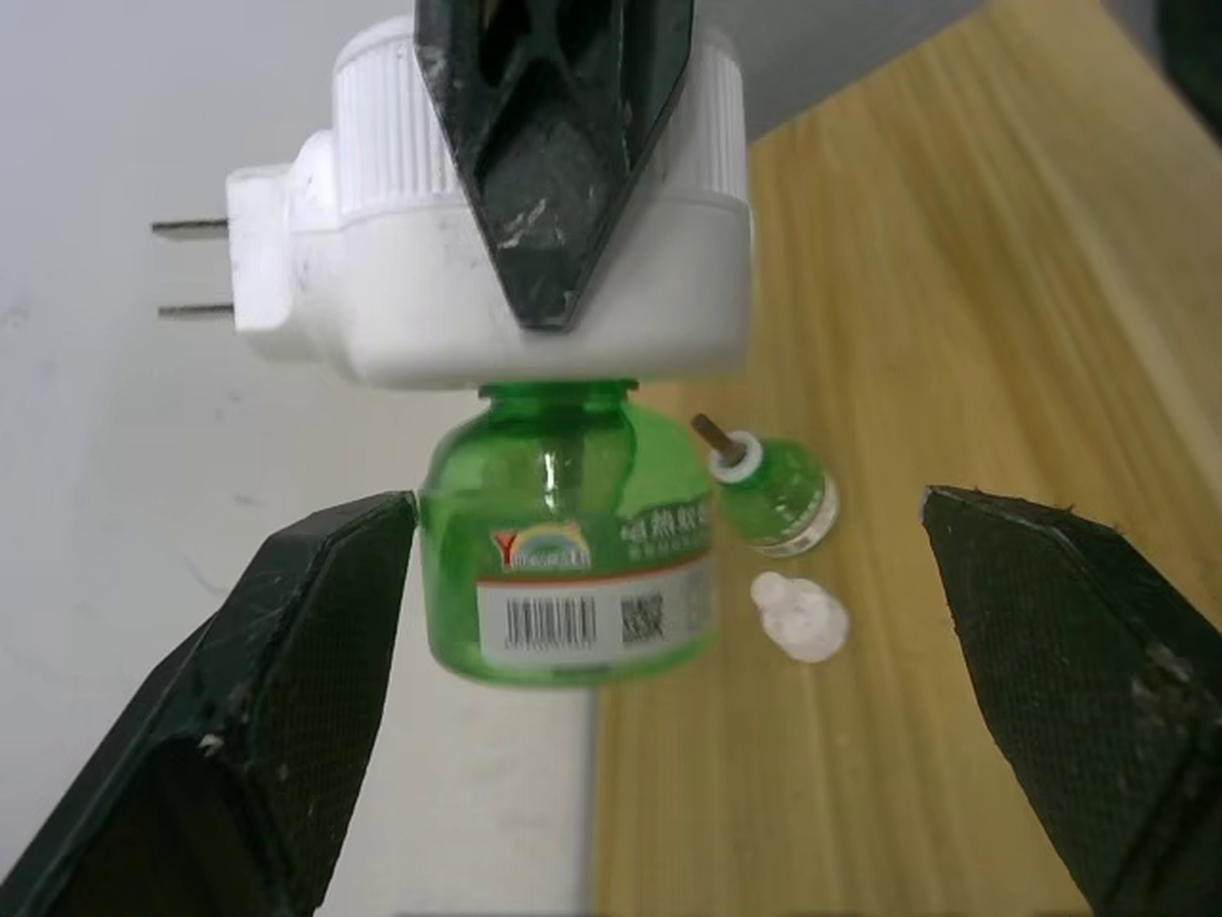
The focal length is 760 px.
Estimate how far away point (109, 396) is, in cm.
21.5
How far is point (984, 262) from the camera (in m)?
0.34
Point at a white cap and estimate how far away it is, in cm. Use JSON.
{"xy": [799, 618], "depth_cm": 28.2}
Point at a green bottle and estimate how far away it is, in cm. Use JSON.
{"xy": [566, 533], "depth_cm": 9.5}
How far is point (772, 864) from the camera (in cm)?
25.9
